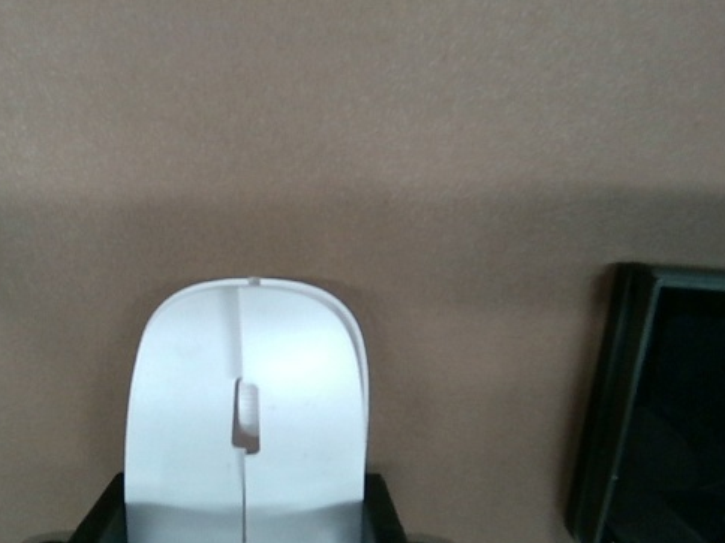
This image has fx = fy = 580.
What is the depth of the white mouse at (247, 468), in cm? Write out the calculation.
True span ≈ 5.8 cm
Edges: (125, 468), (363, 468)
Span in pixels = 363 - 125 = 238 px
Distance = focal length * true span / span in pixels = 580 * 5.8 / 238 = 14.1 cm
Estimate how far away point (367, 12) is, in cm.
13.2
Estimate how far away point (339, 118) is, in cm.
13.7
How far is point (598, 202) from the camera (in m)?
0.142
